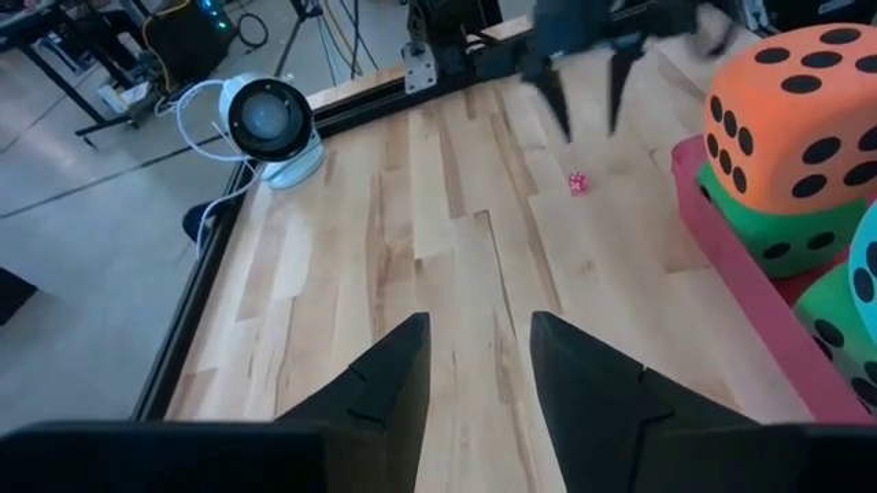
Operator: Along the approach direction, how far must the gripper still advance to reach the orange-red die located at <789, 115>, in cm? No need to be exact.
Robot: Around 13cm
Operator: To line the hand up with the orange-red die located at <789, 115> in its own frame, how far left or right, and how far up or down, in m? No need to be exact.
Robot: Right: 0.16m and up: 0.04m
